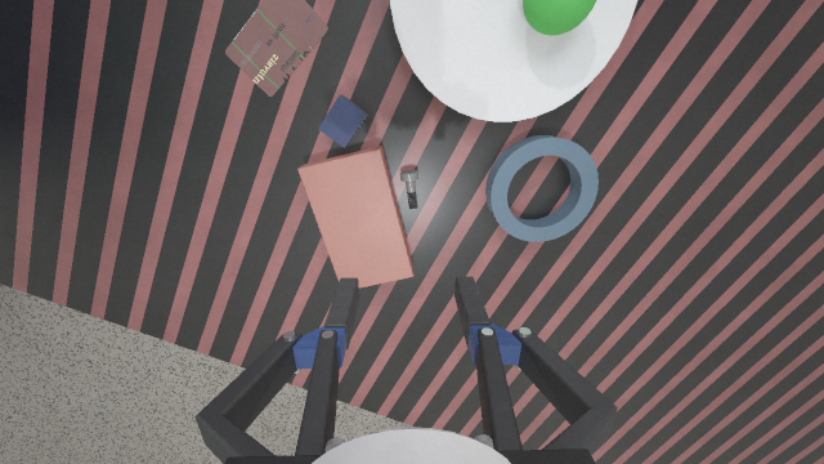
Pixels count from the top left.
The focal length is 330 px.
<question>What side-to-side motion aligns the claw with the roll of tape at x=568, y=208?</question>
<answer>The side offset from the fingertips to the roll of tape works out to 174 millimetres right.</answer>
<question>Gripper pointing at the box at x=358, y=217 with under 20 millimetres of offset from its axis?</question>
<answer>No</answer>
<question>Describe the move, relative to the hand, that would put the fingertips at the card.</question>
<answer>Expressed in the hand's own frame, the displacement to the card is 118 millimetres left, 140 millimetres up and 197 millimetres forward.</answer>
